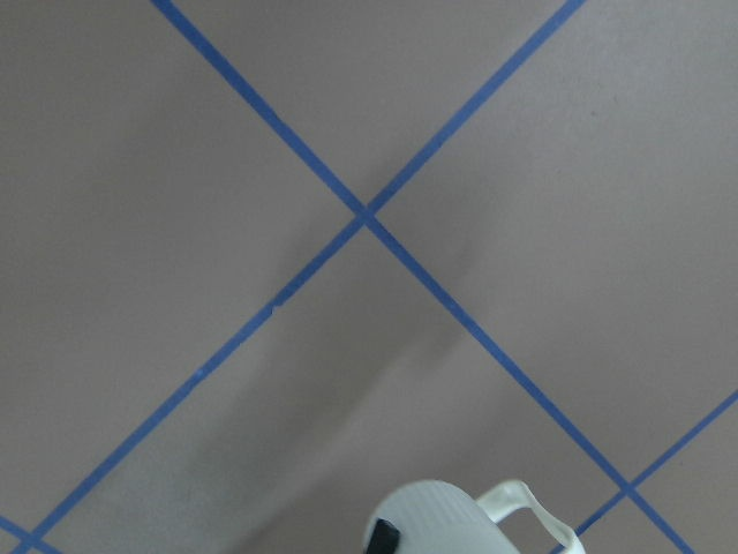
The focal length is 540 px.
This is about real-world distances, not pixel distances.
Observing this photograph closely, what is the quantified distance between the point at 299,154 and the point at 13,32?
201 millimetres

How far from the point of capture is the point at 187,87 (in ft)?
1.234

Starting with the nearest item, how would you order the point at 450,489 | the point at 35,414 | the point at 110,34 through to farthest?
the point at 450,489 < the point at 110,34 < the point at 35,414

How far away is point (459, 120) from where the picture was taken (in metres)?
0.412

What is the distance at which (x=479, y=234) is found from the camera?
0.440 m

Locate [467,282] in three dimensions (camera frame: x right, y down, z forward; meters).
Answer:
(0.082, 0.002, 0.450)

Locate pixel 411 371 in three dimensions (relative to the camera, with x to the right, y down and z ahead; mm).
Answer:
(36, 79, 464)

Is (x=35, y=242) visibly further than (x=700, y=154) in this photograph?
No

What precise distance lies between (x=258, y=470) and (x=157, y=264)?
19.8cm

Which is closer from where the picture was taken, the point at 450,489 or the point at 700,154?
the point at 450,489

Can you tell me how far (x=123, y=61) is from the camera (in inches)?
14.38

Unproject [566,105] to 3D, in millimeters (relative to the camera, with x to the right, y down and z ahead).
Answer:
(155, -137, 422)

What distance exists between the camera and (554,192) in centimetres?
44.0

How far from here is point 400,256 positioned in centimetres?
43.5

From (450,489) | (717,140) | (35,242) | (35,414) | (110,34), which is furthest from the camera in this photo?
(717,140)

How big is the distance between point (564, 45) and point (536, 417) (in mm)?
319

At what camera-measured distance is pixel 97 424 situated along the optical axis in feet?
1.419

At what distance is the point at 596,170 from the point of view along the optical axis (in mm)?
440

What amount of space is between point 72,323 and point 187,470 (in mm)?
155

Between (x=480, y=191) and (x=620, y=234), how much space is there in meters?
0.134

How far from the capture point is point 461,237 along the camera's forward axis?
43.8 cm

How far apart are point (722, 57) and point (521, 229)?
0.211 meters

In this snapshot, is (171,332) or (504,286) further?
(504,286)
